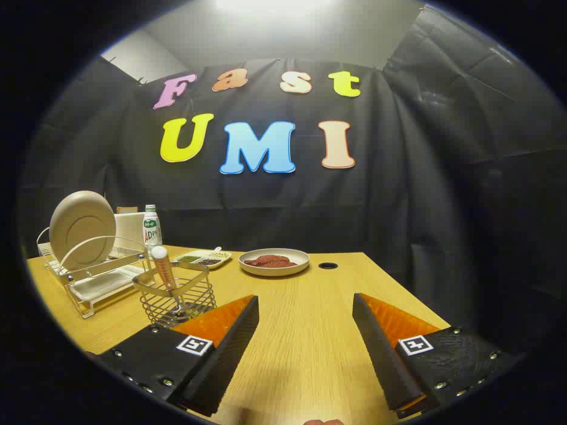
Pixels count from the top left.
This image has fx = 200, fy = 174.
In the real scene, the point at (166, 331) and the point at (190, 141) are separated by 1026 millimetres, point to point.
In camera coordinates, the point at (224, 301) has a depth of 317 millimetres.
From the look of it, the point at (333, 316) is 257 millimetres from the camera.
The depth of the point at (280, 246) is 863 millimetres.
